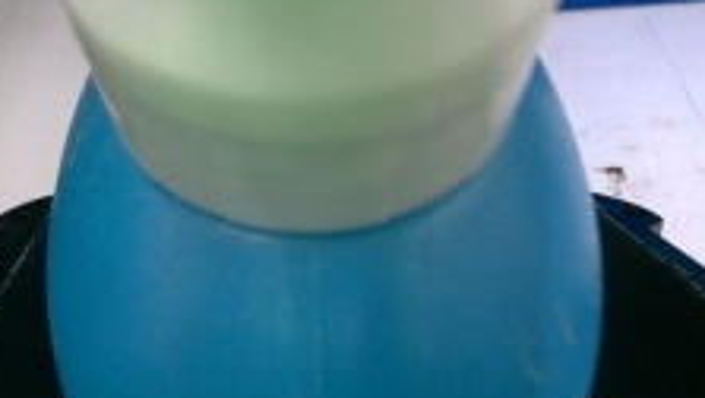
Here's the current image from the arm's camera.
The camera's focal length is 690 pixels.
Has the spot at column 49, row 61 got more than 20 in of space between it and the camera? No
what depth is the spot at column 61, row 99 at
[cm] The camera is 27.9 cm from the spot at column 61, row 99.
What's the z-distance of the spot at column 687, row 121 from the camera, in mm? The depth is 282 mm.
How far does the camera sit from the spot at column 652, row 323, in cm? 9.0 cm or so.
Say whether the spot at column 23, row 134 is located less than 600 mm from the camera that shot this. Yes
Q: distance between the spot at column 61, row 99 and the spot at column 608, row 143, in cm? Roughly 22.0 cm.
